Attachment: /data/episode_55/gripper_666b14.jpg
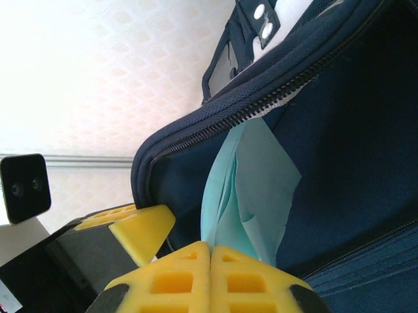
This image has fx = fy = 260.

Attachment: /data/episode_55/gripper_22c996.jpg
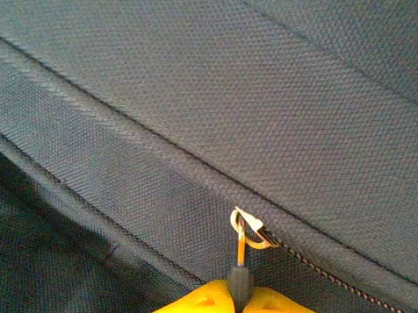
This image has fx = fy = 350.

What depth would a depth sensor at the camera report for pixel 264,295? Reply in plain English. Pixel 264,295 appears at a camera distance of 3.2 in.
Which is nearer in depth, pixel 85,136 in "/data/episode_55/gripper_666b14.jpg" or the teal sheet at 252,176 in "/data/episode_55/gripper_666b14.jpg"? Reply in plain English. Between pixel 85,136 in "/data/episode_55/gripper_666b14.jpg" and the teal sheet at 252,176 in "/data/episode_55/gripper_666b14.jpg", the lens is nearest to the teal sheet at 252,176 in "/data/episode_55/gripper_666b14.jpg".
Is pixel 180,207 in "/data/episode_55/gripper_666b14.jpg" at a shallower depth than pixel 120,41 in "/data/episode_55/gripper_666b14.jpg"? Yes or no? yes
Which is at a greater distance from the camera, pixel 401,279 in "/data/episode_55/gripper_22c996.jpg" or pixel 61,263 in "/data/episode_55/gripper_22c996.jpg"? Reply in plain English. Between pixel 401,279 in "/data/episode_55/gripper_22c996.jpg" and pixel 61,263 in "/data/episode_55/gripper_22c996.jpg", the object deeper in the scene is pixel 61,263 in "/data/episode_55/gripper_22c996.jpg".
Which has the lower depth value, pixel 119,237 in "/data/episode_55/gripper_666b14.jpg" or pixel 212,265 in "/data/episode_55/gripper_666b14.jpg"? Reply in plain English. The nearer to the camera, of pixel 119,237 in "/data/episode_55/gripper_666b14.jpg" and pixel 212,265 in "/data/episode_55/gripper_666b14.jpg", is pixel 212,265 in "/data/episode_55/gripper_666b14.jpg".
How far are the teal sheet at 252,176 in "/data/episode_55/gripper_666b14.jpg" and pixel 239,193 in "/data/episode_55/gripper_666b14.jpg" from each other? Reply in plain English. The actual distance between the teal sheet at 252,176 in "/data/episode_55/gripper_666b14.jpg" and pixel 239,193 in "/data/episode_55/gripper_666b14.jpg" is close to 0.6 in.
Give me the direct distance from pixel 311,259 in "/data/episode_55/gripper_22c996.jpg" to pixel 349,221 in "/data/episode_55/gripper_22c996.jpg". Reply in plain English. Pixel 349,221 in "/data/episode_55/gripper_22c996.jpg" lies at a distance from pixel 311,259 in "/data/episode_55/gripper_22c996.jpg" of about 0.5 in.
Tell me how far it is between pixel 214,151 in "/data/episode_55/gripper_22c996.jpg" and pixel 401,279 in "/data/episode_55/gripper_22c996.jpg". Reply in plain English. Measured point to point, pixel 214,151 in "/data/episode_55/gripper_22c996.jpg" and pixel 401,279 in "/data/episode_55/gripper_22c996.jpg" are 2.0 in apart.
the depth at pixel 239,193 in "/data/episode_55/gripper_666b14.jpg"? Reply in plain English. The distance from the camera to pixel 239,193 in "/data/episode_55/gripper_666b14.jpg" is 4.6 in.
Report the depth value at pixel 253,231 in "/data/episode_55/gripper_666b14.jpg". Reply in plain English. Pixel 253,231 in "/data/episode_55/gripper_666b14.jpg" sits 4.9 in from the camera.
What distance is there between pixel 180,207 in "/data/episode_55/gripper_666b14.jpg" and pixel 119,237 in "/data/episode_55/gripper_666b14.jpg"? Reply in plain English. A straight line from pixel 180,207 in "/data/episode_55/gripper_666b14.jpg" to pixel 119,237 in "/data/episode_55/gripper_666b14.jpg" would be 1.6 in long.
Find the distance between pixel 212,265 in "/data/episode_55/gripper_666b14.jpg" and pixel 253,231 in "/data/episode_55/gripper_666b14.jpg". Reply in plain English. The real-world distance between pixel 212,265 in "/data/episode_55/gripper_666b14.jpg" and pixel 253,231 in "/data/episode_55/gripper_666b14.jpg" is approximately 2.1 in.
